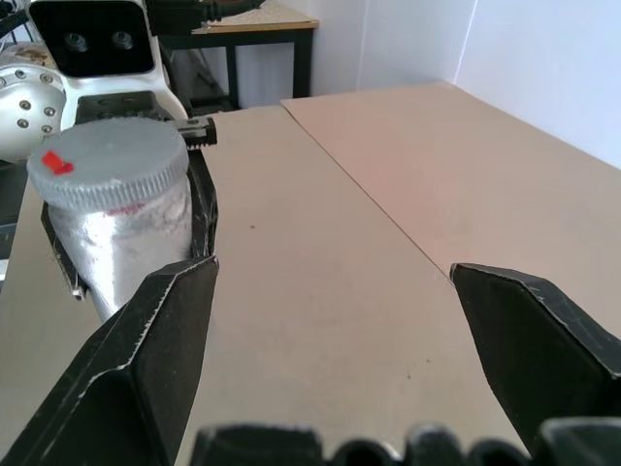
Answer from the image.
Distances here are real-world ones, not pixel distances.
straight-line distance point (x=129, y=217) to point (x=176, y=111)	0.09 metres.
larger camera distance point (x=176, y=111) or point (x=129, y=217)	Point (x=176, y=111).
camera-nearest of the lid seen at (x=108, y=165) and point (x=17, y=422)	The lid seen at (x=108, y=165).
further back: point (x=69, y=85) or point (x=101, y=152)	Point (x=69, y=85).
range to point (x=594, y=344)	0.06 metres.
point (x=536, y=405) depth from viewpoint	0.07 metres.
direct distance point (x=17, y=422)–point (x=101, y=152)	0.22 metres.
